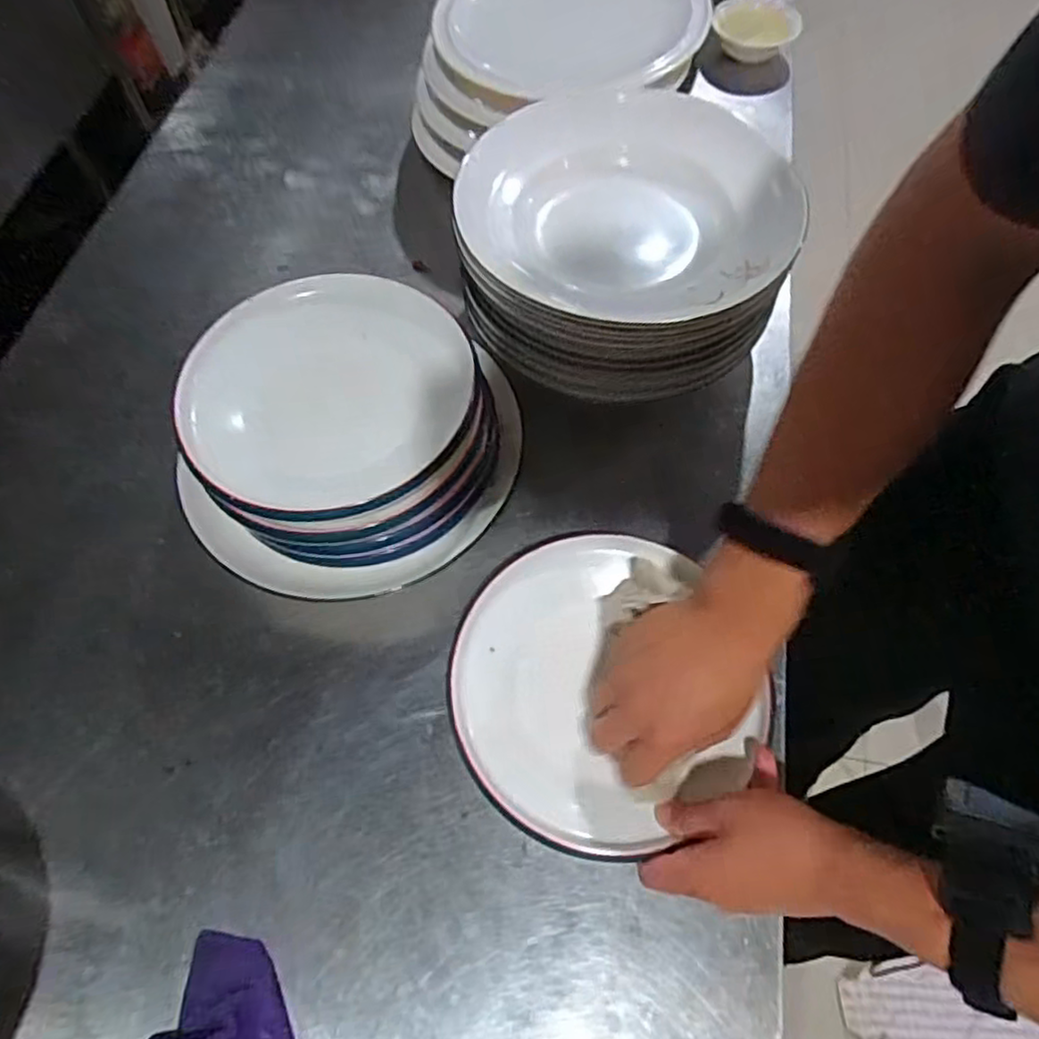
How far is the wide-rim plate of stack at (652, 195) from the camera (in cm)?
61.3
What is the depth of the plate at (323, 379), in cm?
54.7
